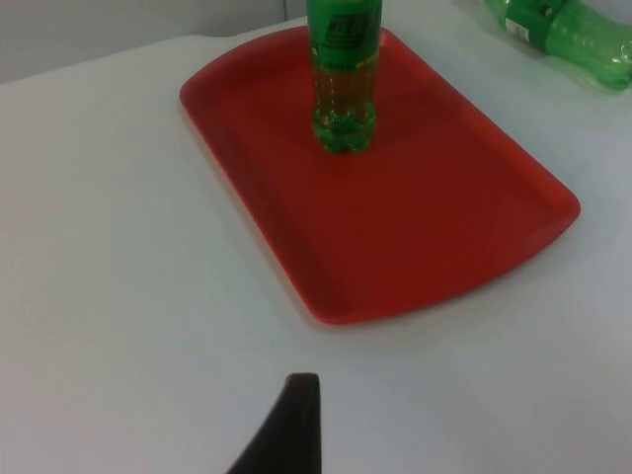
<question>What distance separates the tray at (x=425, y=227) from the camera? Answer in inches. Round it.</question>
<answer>It's roughly 20 inches from the lens.</answer>
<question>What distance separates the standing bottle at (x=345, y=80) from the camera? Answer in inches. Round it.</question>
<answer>It's roughly 20 inches from the lens.</answer>
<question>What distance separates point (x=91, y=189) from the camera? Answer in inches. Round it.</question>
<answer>It's roughly 22 inches from the lens.</answer>
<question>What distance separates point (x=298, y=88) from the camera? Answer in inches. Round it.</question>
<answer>It's roughly 26 inches from the lens.</answer>
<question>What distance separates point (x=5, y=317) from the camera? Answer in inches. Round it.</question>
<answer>It's roughly 19 inches from the lens.</answer>
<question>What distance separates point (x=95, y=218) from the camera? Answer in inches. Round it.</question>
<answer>It's roughly 21 inches from the lens.</answer>
